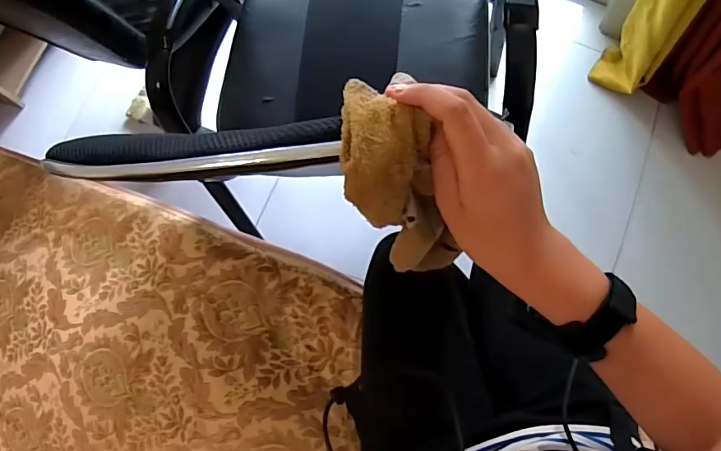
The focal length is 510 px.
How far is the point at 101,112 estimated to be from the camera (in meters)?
1.382

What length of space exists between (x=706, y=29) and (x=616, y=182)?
0.431 meters

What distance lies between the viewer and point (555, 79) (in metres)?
1.221

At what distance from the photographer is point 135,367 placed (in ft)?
2.186

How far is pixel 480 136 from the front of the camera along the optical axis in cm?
27.7

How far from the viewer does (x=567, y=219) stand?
108.7 centimetres

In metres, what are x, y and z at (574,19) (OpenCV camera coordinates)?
(0.566, -0.611, 1.255)

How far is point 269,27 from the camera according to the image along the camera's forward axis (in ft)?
2.749

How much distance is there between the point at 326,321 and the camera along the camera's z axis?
2.207 ft

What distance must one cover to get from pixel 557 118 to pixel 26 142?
1.691 metres

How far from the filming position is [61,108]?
1454 mm

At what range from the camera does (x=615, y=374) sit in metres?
0.299

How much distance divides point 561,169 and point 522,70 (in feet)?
1.967

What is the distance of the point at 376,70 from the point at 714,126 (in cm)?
84.9

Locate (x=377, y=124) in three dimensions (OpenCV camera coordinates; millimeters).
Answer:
(9, -61, 300)

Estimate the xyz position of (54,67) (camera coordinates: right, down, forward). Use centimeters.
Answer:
(-105.5, -60.7, 146.9)
